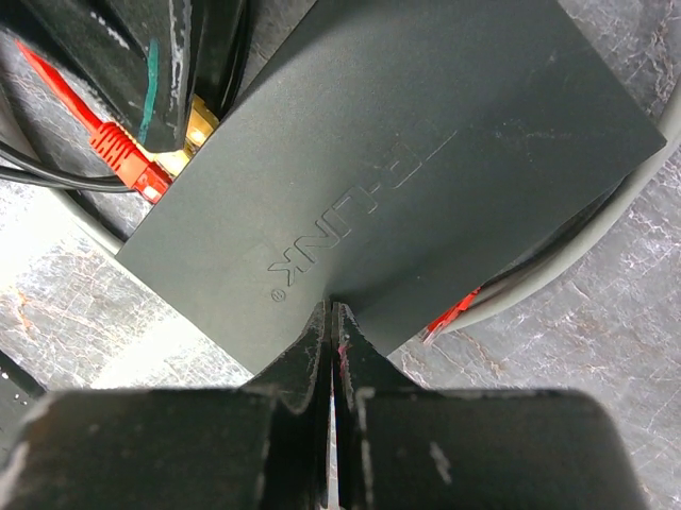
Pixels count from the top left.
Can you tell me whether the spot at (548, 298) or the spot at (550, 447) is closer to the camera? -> The spot at (550, 447).
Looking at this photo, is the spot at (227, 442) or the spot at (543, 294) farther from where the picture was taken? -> The spot at (543, 294).
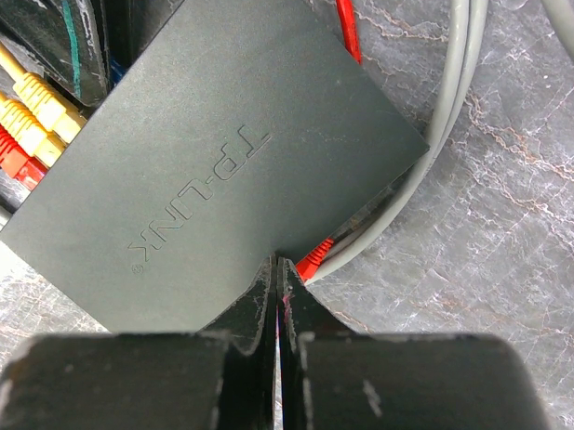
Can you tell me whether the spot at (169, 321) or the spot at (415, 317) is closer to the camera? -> The spot at (169, 321).
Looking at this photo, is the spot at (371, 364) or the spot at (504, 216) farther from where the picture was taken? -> The spot at (504, 216).
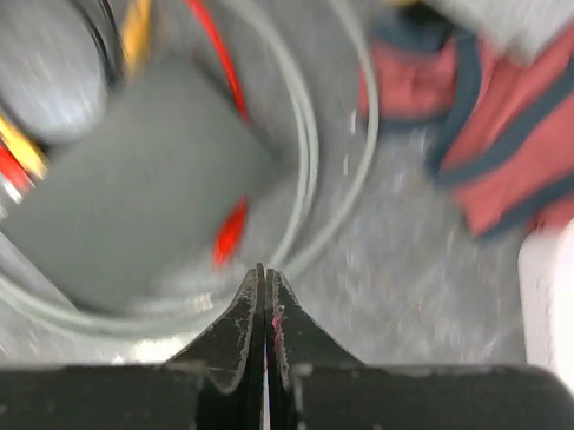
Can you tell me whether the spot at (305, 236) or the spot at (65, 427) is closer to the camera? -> The spot at (65, 427).
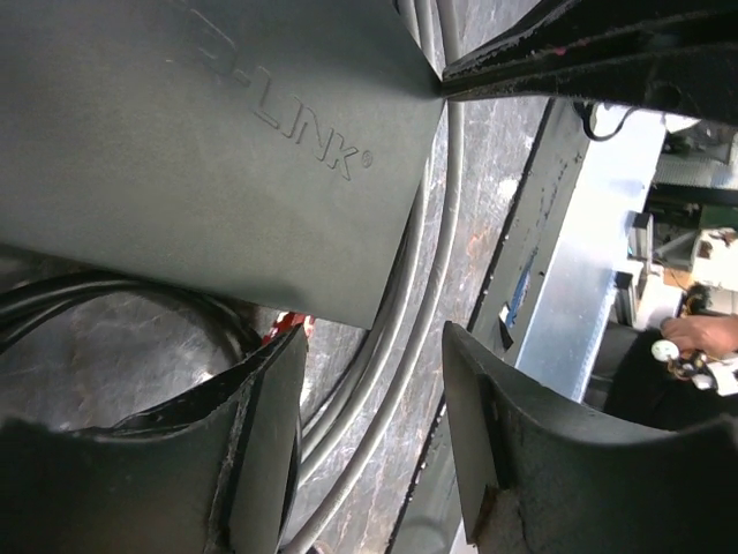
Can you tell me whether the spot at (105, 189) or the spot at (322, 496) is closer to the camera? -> The spot at (105, 189).
